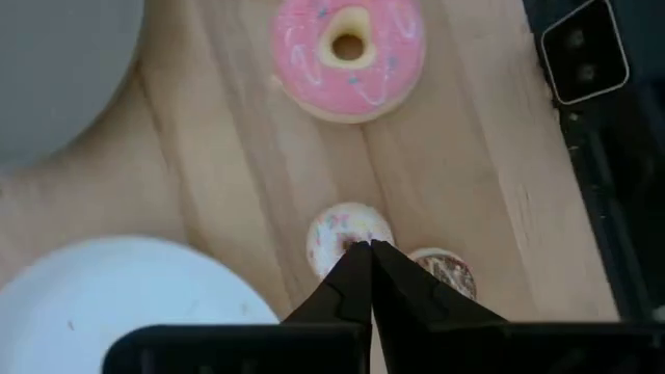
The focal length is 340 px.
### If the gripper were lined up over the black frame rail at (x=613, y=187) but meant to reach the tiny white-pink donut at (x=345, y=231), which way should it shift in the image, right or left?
Left

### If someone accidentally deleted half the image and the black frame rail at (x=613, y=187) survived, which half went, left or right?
Left

